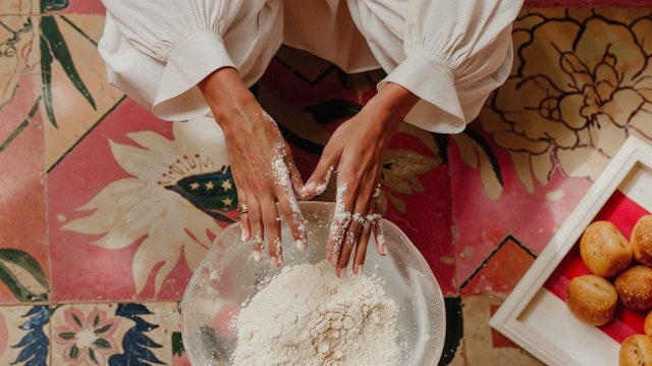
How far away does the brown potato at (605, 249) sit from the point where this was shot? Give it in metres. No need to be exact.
Around 1.07 m.
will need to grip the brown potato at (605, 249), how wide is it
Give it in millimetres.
Approximately 52 mm.
